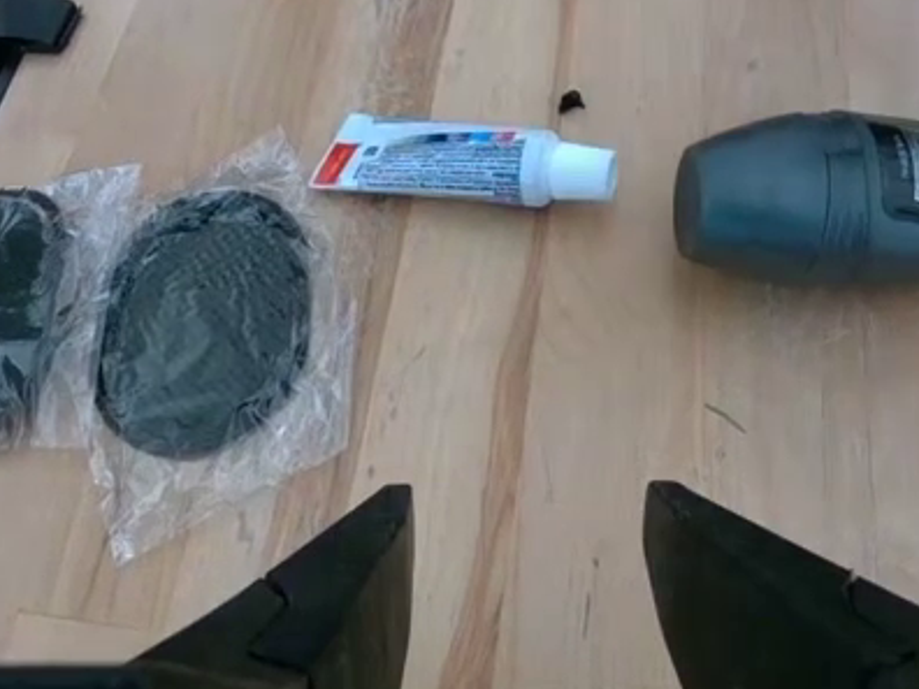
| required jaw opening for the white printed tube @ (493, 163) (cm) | 2.4 |
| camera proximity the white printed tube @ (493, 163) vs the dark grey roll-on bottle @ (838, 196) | dark grey roll-on bottle |
